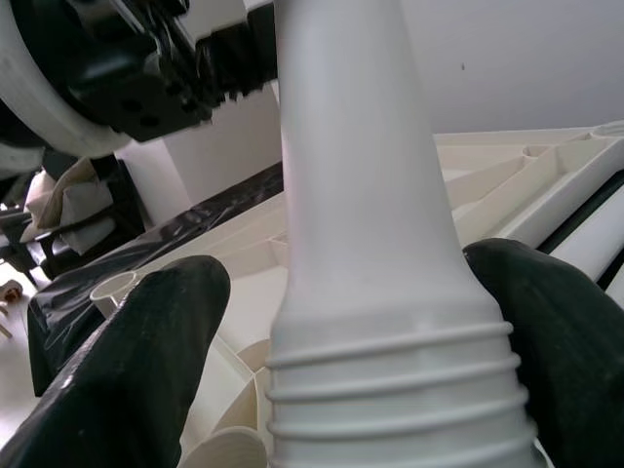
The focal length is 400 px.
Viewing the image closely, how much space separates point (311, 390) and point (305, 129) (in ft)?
0.160

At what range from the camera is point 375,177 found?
0.241 feet

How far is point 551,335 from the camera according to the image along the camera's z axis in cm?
6.3

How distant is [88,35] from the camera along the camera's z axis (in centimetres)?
11.0

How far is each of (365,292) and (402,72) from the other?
45 millimetres

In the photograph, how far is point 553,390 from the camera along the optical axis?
0.202 feet

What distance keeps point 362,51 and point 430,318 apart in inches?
2.11

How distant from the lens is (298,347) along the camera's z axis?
6.5 cm

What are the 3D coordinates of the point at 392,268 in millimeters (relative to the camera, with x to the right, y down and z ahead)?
(14, 7, 68)

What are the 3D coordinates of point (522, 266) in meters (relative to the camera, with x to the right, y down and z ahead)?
(0.038, 0.007, 0.072)

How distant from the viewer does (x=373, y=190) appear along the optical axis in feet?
0.239

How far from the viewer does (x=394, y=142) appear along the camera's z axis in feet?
0.248

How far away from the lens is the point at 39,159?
0.136 metres

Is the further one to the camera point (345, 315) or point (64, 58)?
point (64, 58)

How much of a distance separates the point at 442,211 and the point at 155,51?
8.7 centimetres

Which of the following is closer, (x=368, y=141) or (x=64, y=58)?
(x=368, y=141)

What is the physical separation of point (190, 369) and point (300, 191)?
0.127ft

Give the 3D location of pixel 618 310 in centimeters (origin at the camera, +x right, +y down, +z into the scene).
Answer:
(4.8, 1.3, 6.2)

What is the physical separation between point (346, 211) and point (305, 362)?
2.7 centimetres

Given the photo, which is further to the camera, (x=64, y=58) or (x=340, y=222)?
(x=64, y=58)

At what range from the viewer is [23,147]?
0.129 m
